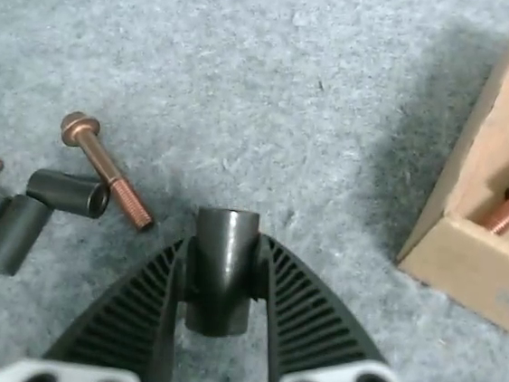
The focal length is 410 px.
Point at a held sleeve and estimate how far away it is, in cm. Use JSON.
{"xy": [220, 273], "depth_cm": 11.9}
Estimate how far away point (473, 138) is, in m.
0.161
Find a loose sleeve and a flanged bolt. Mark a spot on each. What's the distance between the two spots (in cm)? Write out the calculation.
Loose sleeve: at (69, 192), depth: about 18.8 cm
Flanged bolt: at (105, 169), depth: about 19.9 cm
Difference across the image: about 1.6 cm
Depth difference = 19.9 - 18.8 = 1.1 cm
Total distance = sqrt(difference across the image^2 + depth difference^2) = sqrt(1.6^2 + 1.1^2) = 1.9 cm
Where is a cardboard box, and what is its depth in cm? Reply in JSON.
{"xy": [465, 224], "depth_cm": 13.3}
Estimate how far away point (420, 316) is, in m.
0.167
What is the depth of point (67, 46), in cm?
25.9
